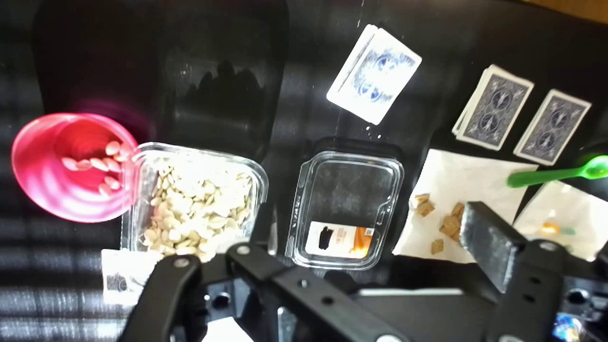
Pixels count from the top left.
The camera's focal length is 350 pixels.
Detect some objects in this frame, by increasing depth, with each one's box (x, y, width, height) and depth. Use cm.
- clear plastic container: [121, 142, 147, 109], 35.9 cm
- pink plastic cup: [11, 113, 126, 110], 37.4 cm
- playing card deck: [327, 25, 95, 99], 39.7 cm
- playing card deck: [452, 65, 82, 86], 43.4 cm
- playing card deck: [513, 89, 78, 77], 44.2 cm
- green plastic spoon: [507, 155, 101, 33], 44.7 cm
- clear plastic container: [286, 151, 117, 119], 45.5 cm
- white paper napkin: [393, 149, 145, 114], 45.8 cm
- brown cereal square: [431, 239, 13, 16], 49.9 cm
- white paper napkin: [514, 181, 94, 79], 51.1 cm

